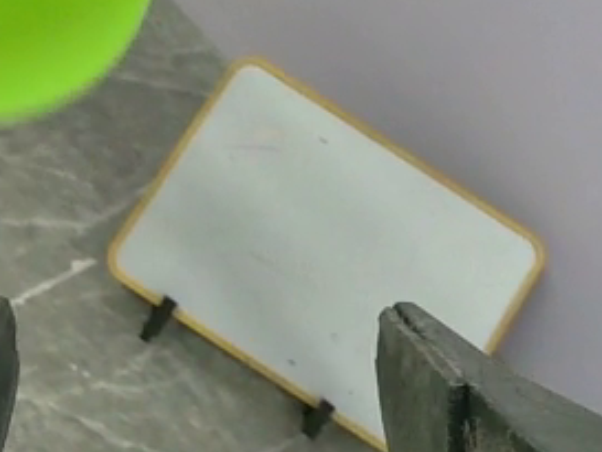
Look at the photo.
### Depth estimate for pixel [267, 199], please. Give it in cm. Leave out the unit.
69.4

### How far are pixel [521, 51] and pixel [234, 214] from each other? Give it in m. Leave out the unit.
0.257

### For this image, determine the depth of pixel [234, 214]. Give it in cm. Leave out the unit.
68.9

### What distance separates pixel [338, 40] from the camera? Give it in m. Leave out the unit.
0.806

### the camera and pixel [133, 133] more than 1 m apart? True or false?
False.

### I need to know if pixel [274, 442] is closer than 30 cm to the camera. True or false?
False.

